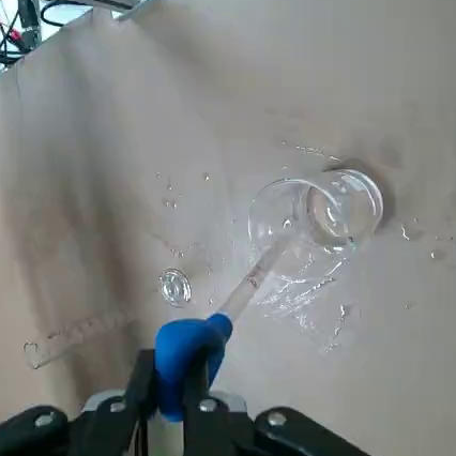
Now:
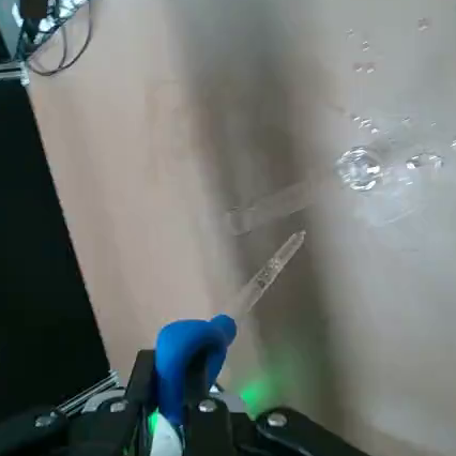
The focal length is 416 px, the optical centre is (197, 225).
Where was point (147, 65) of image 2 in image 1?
[3, 175]
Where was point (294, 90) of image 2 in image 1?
[122, 214]
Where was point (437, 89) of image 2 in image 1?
[221, 228]
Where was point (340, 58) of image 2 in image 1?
[153, 193]
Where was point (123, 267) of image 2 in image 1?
out of view
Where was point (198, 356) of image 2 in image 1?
on the gripper
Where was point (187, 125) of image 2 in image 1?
[39, 234]
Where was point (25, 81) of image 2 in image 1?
out of view
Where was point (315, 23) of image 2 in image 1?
[133, 162]
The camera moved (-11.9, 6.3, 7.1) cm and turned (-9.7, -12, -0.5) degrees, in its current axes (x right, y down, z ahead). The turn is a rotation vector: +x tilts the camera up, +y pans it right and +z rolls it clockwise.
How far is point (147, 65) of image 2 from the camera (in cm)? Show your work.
Same point in image 1: (3, 175)
Lens distortion: small
Corrected for the turn = (3, 175) rotated by (9.7, 12, 0.5) degrees = (97, 106)
Parallax in x = 97 - 147 = -50 px
Pixels from centre = 97 - 197 = -100 px
Depth = (focal length · move right - pixels from centre · move ahead) / parallax = (416 · (-11.9) - (-100) · 7.1) / (-50) = (-4950.4 - (-710)) / (-50) = -4240.4 / (-50) = 84.8 cm
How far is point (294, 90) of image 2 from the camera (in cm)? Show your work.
Same point in image 1: (122, 214)
Lens distortion: small
Corrected for the turn = (122, 214) rotated by (9.7, 12, 0.5) degrees = (210, 143)
Parallax in x = 210 - 294 = -84 px
Pixels from centre = 210 - 197 = 13 px
Depth = (focal length · move right - pixels from centre · move ahead) / parallax = (416 · (-11.9) - 13 · 7.1) / (-84) = (-4950.4 - 92.3) / (-84) = -5042.7 / (-84) = 60.0 cm
